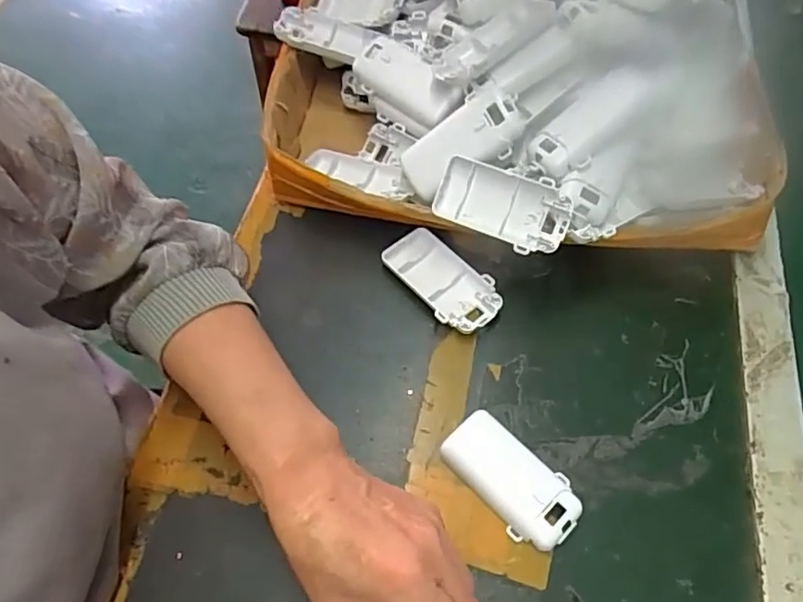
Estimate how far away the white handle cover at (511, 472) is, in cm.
37.8
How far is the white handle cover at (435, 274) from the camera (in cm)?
44.8
